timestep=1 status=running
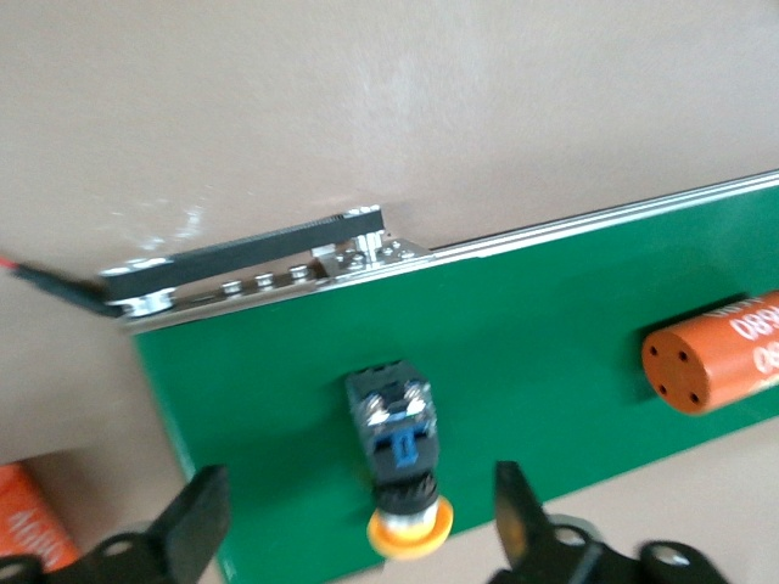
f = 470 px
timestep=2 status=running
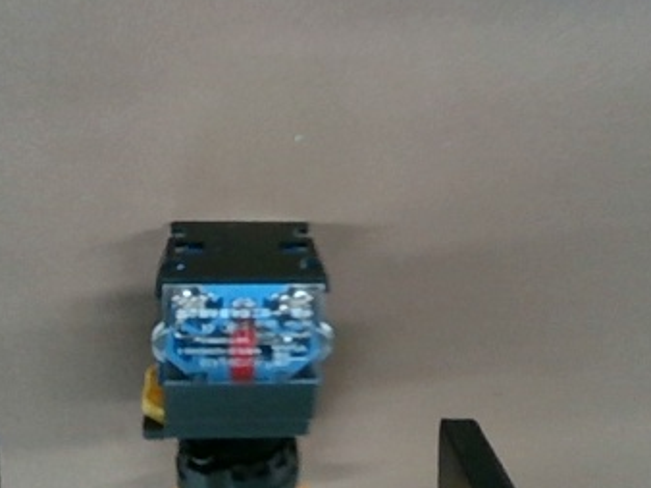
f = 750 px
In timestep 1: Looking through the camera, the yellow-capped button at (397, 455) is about 19.0 cm away.
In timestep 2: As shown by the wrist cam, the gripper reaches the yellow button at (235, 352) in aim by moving up.
